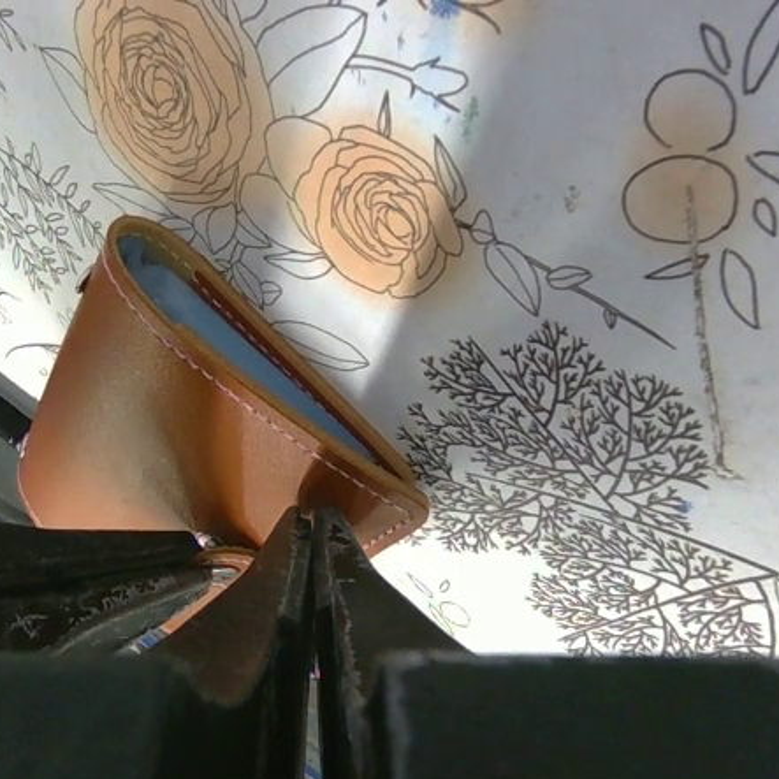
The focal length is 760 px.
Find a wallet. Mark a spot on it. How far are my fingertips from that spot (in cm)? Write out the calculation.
Where the fingertips would meet: at (314, 524), depth ≈ 14.9 cm
Wallet: at (194, 435), depth ≈ 14.8 cm
Ahead = object depth - fingertip depth = 14.8 - 14.9 = -0.1 cm
Right of the fingertips ≈ -2.3 cm
Down from the fingertips ≈ -1.7 cm
Total distance = √(ahead² + right² + down²) = √((-0.1)² + (-2.3)² + (-1.7)²) = 2.9 cm
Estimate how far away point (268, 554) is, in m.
0.120
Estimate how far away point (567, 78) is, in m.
0.088
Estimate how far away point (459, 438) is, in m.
0.132
